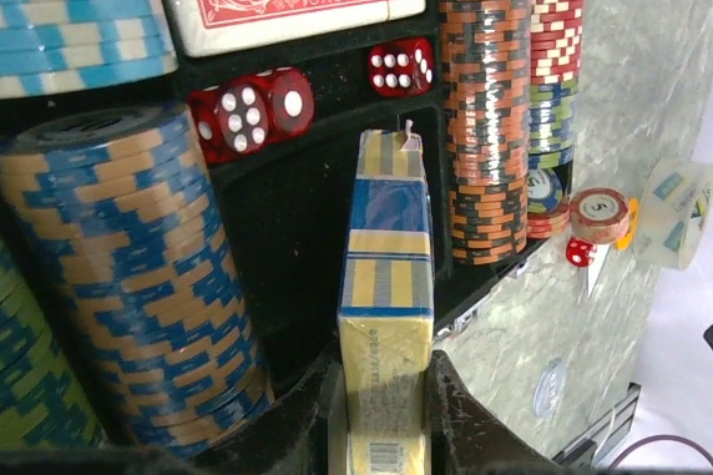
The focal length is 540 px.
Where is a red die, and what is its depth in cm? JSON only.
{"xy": [399, 59], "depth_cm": 17.9}
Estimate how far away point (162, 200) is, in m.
0.11
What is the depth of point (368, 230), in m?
0.14
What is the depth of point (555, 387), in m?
0.47
